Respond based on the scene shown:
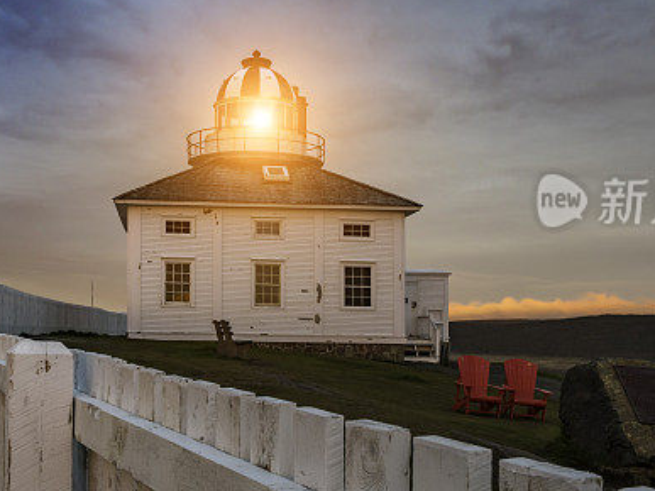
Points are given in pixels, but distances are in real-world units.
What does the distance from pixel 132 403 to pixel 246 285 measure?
27969mm

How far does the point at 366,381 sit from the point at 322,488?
788 inches

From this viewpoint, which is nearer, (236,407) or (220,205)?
(236,407)

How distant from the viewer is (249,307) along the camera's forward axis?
3111cm

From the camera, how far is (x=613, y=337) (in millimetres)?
52174

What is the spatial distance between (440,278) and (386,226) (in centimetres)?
462

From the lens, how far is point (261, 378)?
1930 cm

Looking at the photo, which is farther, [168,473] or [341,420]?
[168,473]

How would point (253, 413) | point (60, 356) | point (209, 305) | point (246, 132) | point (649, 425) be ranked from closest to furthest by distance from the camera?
point (253, 413) → point (60, 356) → point (649, 425) → point (209, 305) → point (246, 132)

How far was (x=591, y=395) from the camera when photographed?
11.2 meters

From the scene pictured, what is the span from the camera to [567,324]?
61.2 metres

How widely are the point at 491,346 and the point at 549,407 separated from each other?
3036 cm

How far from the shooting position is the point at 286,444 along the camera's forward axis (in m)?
2.21

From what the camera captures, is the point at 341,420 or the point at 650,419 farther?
the point at 650,419

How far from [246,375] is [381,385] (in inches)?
138

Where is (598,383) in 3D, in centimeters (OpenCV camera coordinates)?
(325, 166, 1124)

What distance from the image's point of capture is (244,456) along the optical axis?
7.86ft

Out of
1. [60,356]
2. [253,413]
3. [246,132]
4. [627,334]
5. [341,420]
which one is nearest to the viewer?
[341,420]

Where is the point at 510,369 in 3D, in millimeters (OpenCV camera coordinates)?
(3110, 2133, 15811)

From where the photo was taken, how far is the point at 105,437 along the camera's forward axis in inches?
125

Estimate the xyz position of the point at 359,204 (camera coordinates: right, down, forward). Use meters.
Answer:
(1.10, -1.48, 31.69)

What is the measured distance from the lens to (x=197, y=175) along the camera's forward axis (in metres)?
32.8

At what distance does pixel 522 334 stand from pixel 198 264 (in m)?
30.2
